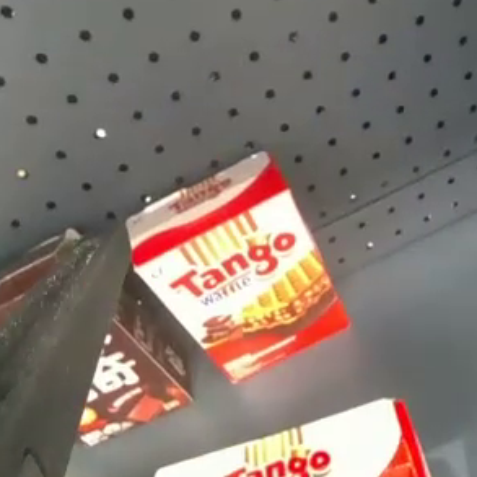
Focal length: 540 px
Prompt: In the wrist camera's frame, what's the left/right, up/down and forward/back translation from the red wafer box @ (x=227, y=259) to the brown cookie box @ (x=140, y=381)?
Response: Left: 66 mm; down: 83 mm; forward: 51 mm.

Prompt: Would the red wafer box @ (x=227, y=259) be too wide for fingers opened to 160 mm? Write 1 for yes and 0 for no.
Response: 0

